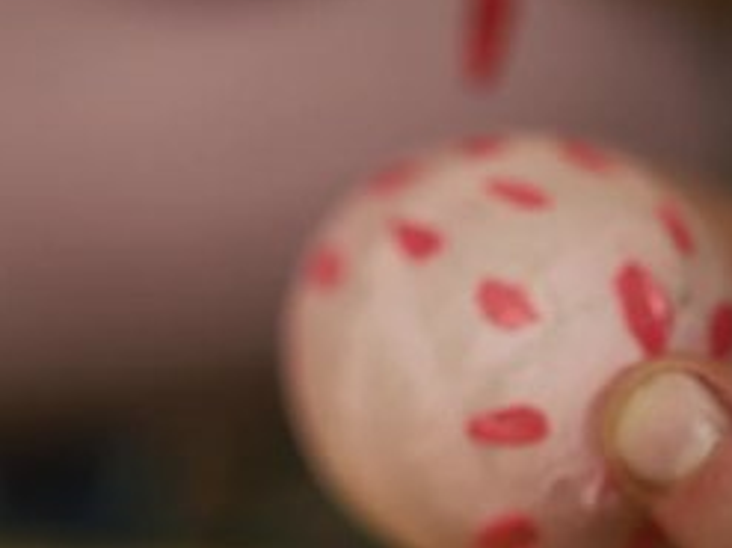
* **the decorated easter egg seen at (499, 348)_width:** 4.4 cm
